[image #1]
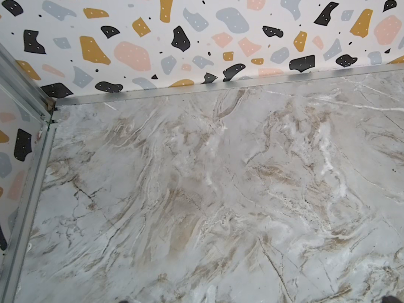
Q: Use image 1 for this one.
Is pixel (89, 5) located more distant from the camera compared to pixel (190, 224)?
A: yes
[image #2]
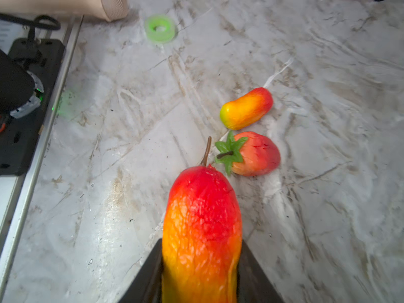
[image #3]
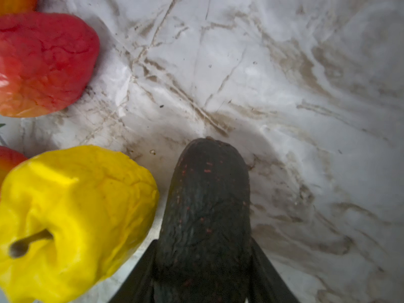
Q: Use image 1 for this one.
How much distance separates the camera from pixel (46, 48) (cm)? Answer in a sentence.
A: The camera is 49.6 centimetres from pixel (46, 48).
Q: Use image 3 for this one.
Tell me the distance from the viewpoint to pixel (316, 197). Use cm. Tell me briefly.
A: Around 10.6 centimetres.
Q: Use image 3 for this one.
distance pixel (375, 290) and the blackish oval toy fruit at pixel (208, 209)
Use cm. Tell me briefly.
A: Around 11.9 centimetres.
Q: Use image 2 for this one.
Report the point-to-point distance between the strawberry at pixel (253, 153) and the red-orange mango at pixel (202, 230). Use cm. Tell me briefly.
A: Looks like 12.6 centimetres.
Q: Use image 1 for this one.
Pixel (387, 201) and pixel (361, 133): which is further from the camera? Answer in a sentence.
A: Pixel (361, 133) sits farther back.
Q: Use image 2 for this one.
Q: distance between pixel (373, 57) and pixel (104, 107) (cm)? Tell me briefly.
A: Close to 46.4 centimetres.
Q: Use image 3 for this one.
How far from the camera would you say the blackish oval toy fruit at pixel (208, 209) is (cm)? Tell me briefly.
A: Around 7.3 centimetres.
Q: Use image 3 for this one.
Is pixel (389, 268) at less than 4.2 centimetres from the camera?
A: no
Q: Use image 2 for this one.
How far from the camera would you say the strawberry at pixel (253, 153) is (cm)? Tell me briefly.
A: About 18.5 centimetres.
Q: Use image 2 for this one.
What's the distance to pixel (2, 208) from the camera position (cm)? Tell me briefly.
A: Approximately 19.3 centimetres.
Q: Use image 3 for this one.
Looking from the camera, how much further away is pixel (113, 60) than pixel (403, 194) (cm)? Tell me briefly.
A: 2.7 centimetres more distance.
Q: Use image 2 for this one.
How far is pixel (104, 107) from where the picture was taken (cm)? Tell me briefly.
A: Approximately 24.1 centimetres.
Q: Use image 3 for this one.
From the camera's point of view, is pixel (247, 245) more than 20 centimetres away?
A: no
